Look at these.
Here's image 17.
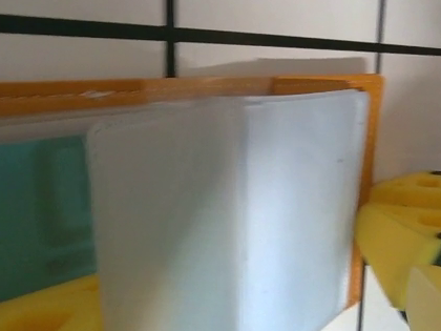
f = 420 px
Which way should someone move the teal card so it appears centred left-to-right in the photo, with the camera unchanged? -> right
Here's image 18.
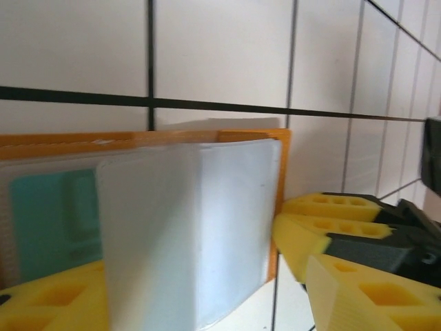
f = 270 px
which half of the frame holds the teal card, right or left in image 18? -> left
